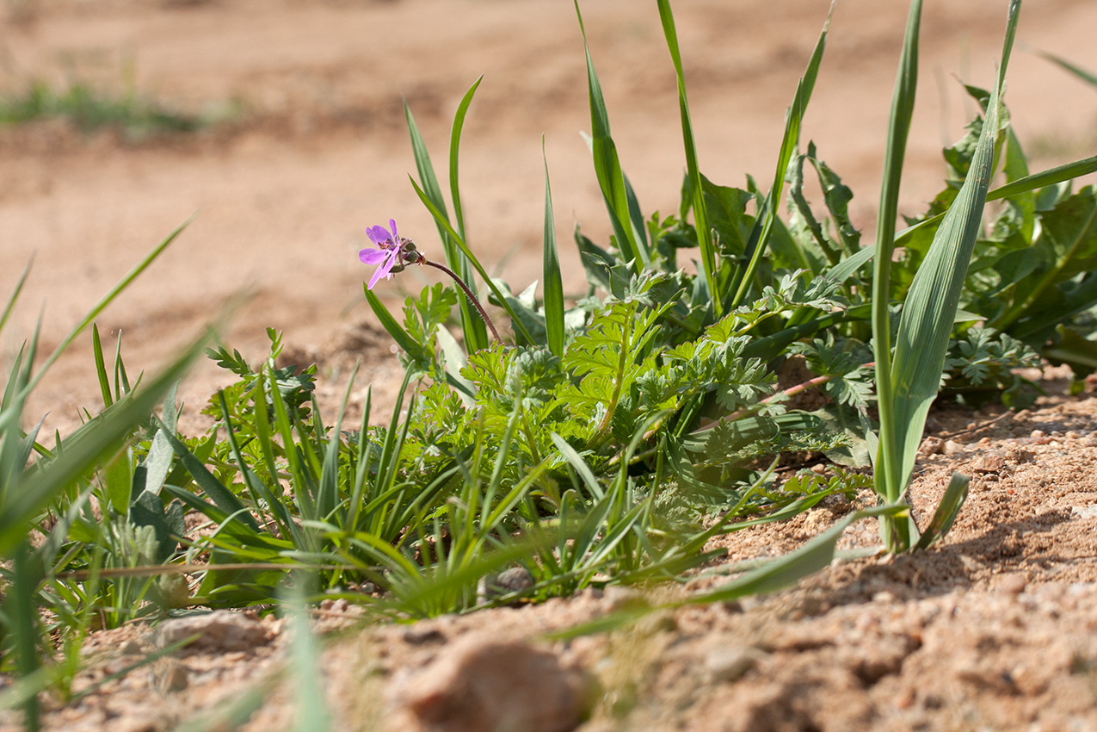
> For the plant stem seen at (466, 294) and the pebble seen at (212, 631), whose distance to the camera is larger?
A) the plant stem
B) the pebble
A
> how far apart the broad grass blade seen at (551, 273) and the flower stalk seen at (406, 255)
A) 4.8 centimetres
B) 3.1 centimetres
B
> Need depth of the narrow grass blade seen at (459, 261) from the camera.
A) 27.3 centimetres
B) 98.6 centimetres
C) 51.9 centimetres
A
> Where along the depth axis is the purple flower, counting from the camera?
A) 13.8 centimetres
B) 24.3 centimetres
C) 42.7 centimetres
B
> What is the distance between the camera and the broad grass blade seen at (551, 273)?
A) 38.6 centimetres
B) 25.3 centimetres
B
